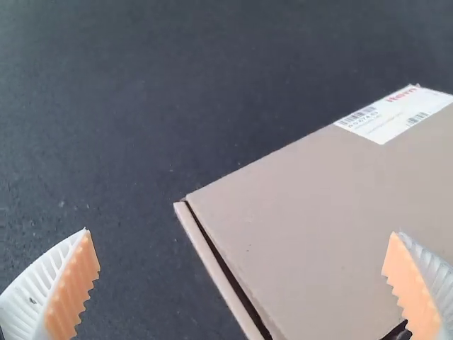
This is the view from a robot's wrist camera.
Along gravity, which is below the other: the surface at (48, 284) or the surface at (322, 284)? The surface at (322, 284).
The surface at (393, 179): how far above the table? 10.0cm.
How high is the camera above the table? 28.2cm.
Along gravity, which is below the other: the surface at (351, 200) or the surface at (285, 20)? The surface at (285, 20).
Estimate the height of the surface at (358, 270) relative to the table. 10.4cm.
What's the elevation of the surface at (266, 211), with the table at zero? 9.5cm.
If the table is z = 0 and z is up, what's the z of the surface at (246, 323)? 9.2cm.
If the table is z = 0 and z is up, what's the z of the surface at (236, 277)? 9.5cm.
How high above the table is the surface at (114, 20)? 0.0cm.
